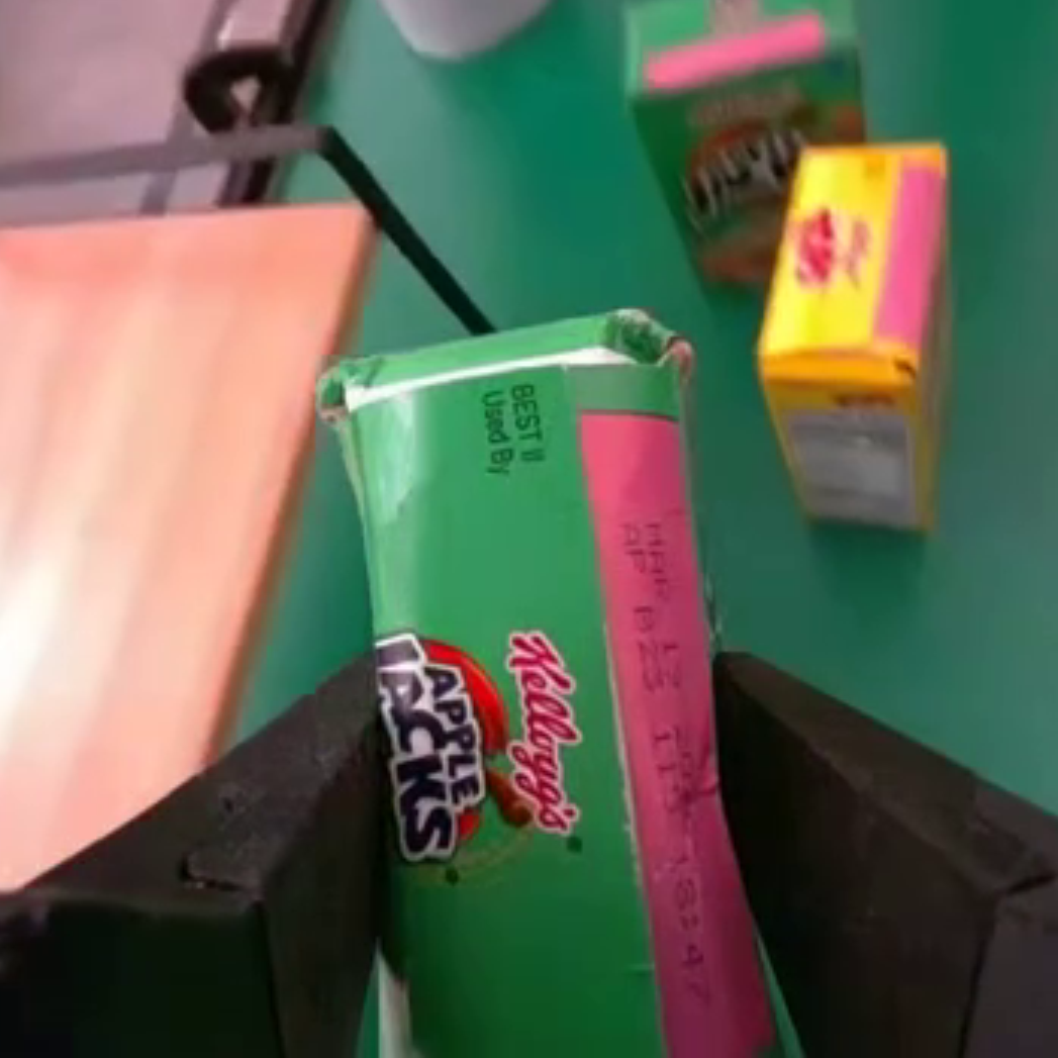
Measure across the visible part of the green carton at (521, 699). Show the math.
True size ≈ 3.0 cm
Edge pixels: (384, 713), (707, 682)
Size in the image = √((707 - 384)² + (713 - 682)²) = 324 px
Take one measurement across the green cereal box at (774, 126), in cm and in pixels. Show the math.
True size ≈ 7.1 cm
Edge pixels: (643, 147), (861, 113)
Size in the image = √((861 - 643)² + (147 - 113)²) = 221 px
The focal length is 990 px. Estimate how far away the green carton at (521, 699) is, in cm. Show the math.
Depth = focal length × true size / size in the image = 990 × 3.0 / 324 = 9.2 cm
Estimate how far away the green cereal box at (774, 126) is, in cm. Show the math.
Depth = focal length × true size / size in the image = 990 × 7.1 / 221 = 31.8 cm
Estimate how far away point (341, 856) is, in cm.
7.8
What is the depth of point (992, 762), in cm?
32.0
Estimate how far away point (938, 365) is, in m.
0.30
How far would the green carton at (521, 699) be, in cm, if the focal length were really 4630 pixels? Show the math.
Depth = focal length × true size / size in the image = 4630 × 3.0 / 324 = 42.9 cm
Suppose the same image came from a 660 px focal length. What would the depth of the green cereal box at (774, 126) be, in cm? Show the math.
Depth = focal length × true size / size in the image = 660 × 7.1 / 221 = 21.2 cm
